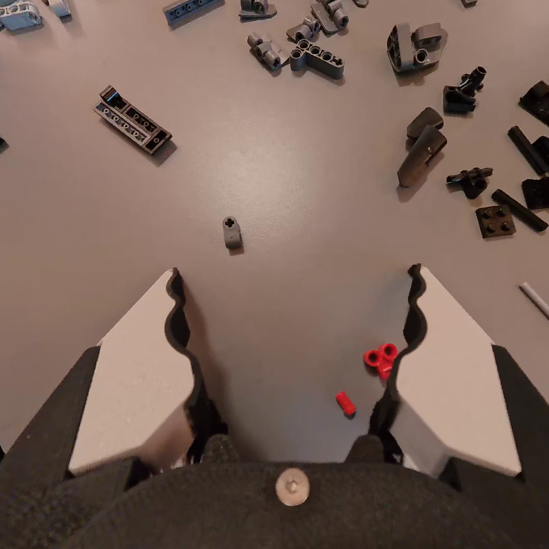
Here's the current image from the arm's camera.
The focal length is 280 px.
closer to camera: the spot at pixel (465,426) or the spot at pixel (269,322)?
the spot at pixel (465,426)

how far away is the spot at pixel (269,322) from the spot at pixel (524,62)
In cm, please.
21.8 cm

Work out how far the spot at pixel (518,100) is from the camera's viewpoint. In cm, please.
16.2 cm

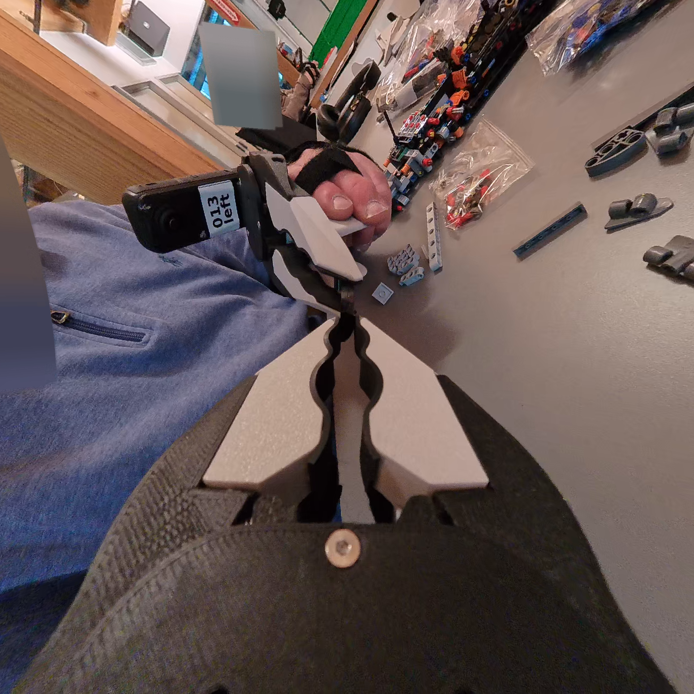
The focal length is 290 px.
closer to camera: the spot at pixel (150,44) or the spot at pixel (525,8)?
the spot at pixel (525,8)

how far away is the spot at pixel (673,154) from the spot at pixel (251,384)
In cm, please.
22.8 cm

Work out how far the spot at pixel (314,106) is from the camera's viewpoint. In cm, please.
159.6 cm

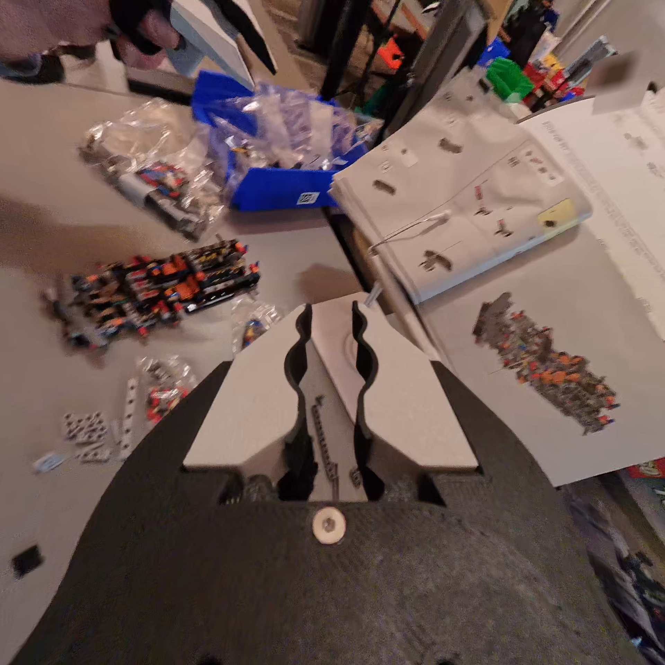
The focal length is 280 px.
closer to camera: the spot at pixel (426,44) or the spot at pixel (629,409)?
the spot at pixel (629,409)

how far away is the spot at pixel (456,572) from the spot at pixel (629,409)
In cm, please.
36.5 cm

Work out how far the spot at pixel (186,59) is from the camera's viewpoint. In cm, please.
23.4 cm

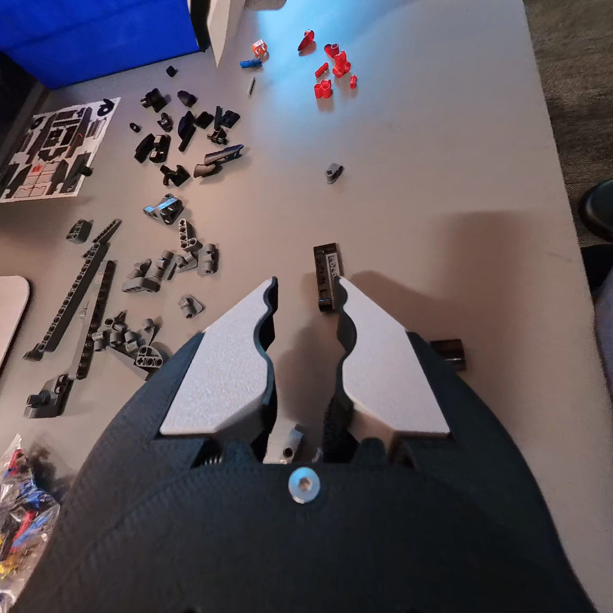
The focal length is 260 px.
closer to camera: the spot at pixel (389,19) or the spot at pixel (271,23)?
the spot at pixel (389,19)

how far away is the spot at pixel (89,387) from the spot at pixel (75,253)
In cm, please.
14.0 cm

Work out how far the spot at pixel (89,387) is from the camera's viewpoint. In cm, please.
20.0 cm

